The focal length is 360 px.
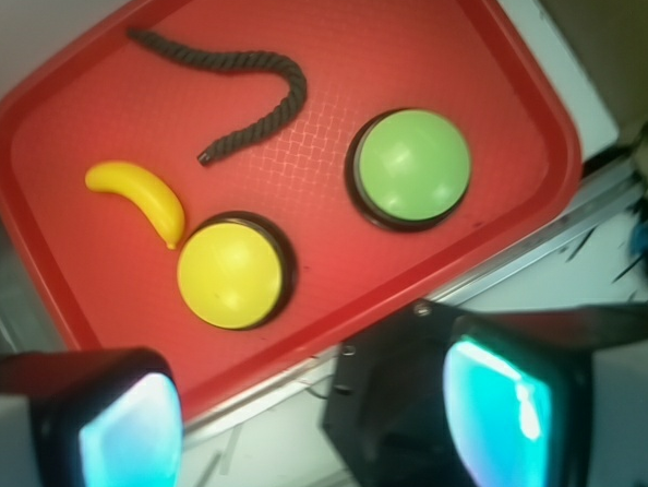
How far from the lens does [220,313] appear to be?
24.0cm

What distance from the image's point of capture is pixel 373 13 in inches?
10.31

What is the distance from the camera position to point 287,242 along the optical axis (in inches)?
10.30

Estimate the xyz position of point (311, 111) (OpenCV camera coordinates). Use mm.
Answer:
(-9, -98, 266)

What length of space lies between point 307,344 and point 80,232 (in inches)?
8.01

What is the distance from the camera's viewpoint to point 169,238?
0.840 ft

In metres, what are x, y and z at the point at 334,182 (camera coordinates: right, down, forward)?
(0.008, -0.045, 0.267)

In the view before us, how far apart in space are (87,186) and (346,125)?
203 millimetres

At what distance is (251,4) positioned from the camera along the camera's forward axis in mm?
266

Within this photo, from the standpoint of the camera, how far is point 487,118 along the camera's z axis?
26.2 cm

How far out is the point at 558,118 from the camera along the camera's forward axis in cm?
24.7

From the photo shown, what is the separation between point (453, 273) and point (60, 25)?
1.211ft

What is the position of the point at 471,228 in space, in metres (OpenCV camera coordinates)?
(0.109, -0.011, 0.265)

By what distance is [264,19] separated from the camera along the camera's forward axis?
266 mm

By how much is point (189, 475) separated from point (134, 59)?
33.9cm

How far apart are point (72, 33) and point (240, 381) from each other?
12.26 inches

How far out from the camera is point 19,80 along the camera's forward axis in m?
0.270

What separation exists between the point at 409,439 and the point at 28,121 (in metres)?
0.380
